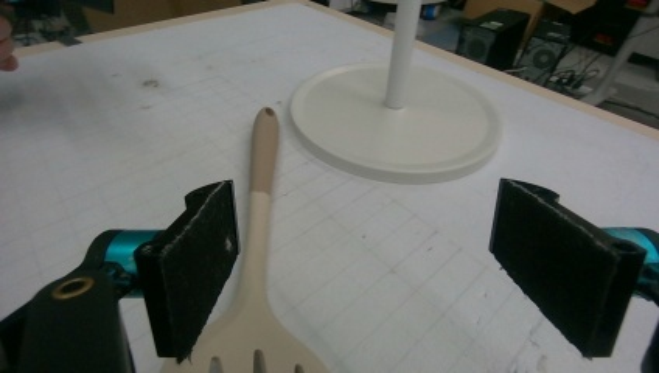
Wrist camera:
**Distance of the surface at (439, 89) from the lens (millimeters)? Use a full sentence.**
The depth of the surface at (439, 89) is 367 mm.

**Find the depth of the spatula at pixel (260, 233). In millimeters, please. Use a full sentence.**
From the viewpoint of this photo, the spatula at pixel (260, 233) is 229 mm away.

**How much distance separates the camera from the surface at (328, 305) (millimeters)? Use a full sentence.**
Relative to the camera, the surface at (328, 305) sits at a depth of 193 mm.

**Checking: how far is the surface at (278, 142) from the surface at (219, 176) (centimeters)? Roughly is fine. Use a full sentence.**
The direct distance between the surface at (278, 142) and the surface at (219, 176) works out to 6 cm.

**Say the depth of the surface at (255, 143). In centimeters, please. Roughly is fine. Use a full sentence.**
In this image, the depth of the surface at (255, 143) is roughly 29 cm.

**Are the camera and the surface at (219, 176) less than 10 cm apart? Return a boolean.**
False

